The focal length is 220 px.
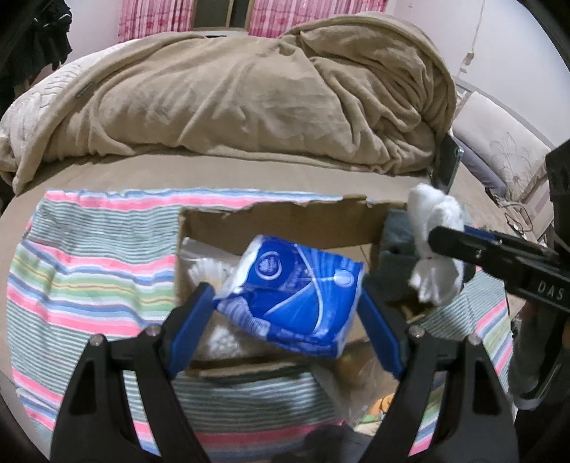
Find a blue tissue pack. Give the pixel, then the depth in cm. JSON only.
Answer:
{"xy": [290, 296], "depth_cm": 10.0}

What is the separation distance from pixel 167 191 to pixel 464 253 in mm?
305

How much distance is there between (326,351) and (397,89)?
20.55 inches

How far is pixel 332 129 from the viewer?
1.252 feet

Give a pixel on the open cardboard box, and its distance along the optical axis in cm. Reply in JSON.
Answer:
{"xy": [278, 221], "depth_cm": 19.8}

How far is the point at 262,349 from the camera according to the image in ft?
0.42

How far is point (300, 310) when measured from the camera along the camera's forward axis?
3.71 inches

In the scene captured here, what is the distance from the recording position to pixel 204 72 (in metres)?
0.31

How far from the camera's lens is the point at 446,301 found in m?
0.12

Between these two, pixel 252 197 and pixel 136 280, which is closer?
pixel 136 280

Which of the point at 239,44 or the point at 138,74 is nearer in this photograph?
the point at 138,74

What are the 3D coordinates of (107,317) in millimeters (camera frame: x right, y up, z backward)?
(-165, -82, -144)

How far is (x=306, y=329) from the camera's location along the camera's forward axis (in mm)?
88

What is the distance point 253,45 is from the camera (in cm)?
43.1

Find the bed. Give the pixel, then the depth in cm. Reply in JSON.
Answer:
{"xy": [249, 171], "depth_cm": 36.8}

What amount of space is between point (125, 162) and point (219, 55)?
0.32m

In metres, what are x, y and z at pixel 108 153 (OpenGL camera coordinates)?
(-0.363, 0.159, -0.325)

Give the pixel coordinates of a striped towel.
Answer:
[93, 256]

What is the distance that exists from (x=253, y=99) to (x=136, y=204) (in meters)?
0.26

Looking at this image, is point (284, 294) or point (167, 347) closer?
point (167, 347)

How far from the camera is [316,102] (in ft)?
1.17
